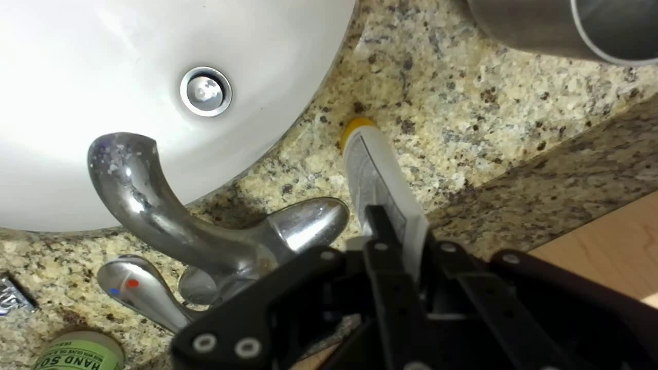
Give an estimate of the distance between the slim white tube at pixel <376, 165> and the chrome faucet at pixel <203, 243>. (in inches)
about 4.8in

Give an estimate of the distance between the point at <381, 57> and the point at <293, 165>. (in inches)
about 3.9in

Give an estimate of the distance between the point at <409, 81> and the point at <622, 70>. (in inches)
about 6.1in

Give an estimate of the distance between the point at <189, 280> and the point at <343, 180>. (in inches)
about 6.2in

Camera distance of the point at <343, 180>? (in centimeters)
about 29.3cm

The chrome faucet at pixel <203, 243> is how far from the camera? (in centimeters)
about 23.0cm

